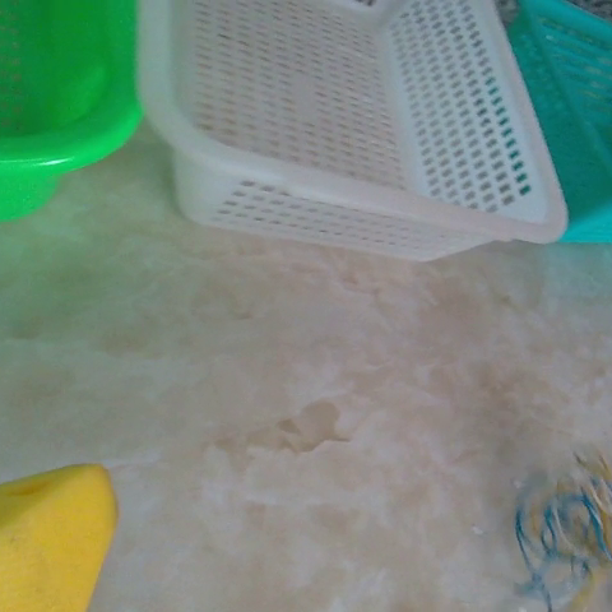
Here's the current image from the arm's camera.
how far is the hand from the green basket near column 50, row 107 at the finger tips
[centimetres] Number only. 29.5
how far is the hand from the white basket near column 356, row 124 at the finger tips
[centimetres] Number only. 37.2
